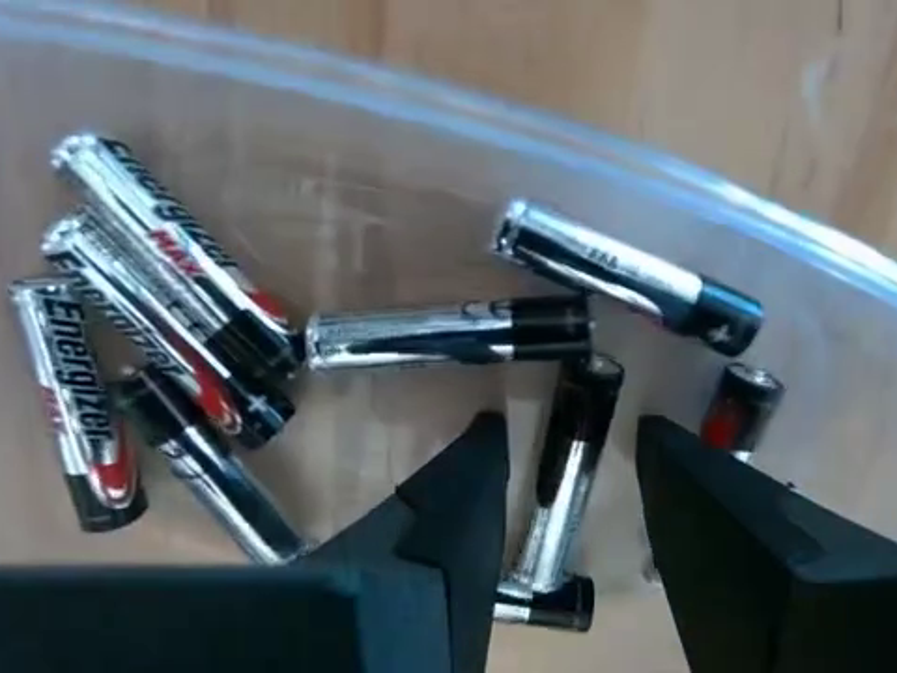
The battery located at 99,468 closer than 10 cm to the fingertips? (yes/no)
yes
